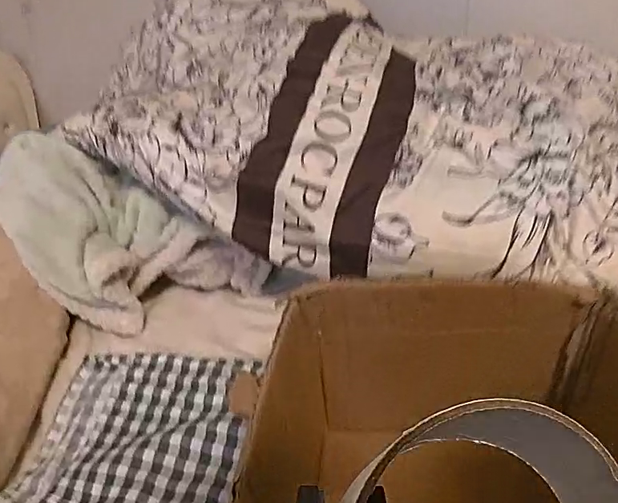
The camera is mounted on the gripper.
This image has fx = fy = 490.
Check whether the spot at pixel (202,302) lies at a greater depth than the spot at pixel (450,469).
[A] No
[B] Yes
[B]

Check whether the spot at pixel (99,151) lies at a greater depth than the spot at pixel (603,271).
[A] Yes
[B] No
[A]

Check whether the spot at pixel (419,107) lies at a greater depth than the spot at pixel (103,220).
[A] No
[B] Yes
[A]

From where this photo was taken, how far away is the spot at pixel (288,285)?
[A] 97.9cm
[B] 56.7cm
[B]

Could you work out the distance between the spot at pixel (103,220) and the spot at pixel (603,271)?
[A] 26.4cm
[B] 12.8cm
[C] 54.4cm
[C]

